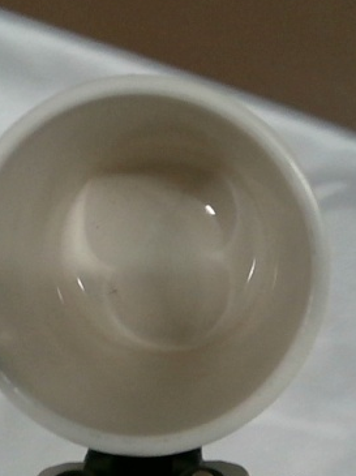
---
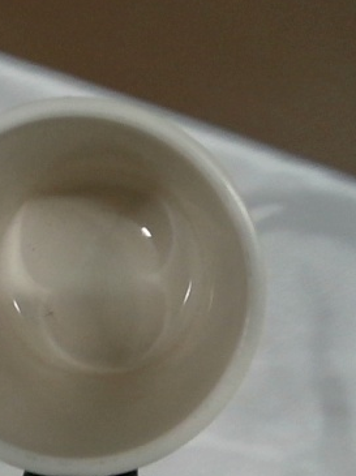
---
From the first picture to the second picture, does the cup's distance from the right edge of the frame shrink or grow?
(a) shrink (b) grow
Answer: b
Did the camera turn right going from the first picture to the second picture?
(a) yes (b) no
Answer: a
